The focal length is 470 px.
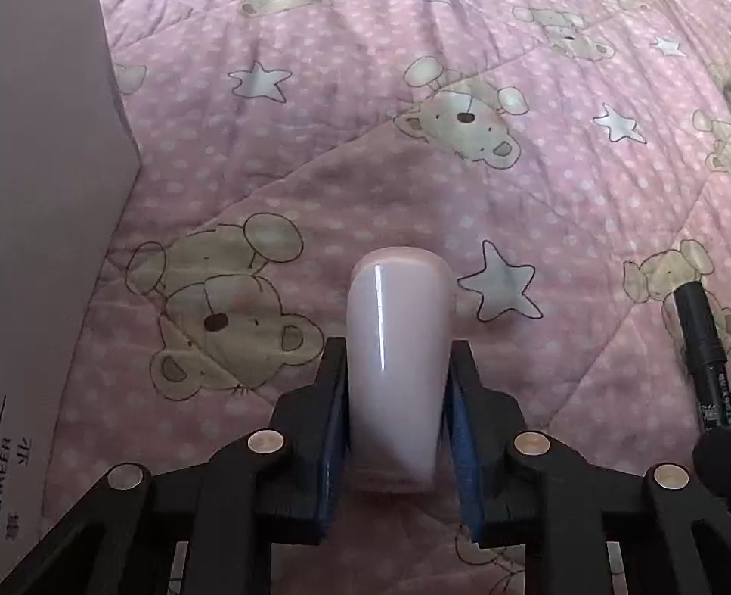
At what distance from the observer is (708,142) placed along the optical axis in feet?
0.68

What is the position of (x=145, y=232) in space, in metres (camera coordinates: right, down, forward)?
(-0.074, -0.020, 0.143)

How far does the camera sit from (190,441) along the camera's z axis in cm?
11.9

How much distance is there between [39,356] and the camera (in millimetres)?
101

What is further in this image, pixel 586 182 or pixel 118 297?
pixel 586 182

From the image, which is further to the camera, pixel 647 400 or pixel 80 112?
pixel 647 400

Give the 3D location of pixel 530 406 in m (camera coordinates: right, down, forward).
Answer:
(0.049, 0.034, 0.134)

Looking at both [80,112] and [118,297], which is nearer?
[80,112]

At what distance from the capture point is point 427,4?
0.22 metres

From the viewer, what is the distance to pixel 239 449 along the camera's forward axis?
3.30 inches

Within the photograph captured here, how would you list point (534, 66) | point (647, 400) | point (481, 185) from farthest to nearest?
point (534, 66)
point (481, 185)
point (647, 400)

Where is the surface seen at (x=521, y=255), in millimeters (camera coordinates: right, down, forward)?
(54, -14, 157)

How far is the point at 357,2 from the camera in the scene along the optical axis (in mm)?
216

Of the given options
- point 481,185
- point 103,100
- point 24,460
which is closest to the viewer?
point 24,460

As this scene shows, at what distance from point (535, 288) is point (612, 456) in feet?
0.21

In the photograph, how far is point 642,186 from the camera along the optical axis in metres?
0.18

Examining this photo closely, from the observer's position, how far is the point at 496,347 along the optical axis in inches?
5.56

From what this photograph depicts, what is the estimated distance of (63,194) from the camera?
104 mm

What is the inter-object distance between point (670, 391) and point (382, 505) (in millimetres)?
107

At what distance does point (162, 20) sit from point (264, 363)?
0.19 metres

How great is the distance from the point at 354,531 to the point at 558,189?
0.476ft

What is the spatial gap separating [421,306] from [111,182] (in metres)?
0.11

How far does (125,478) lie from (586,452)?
0.12 meters
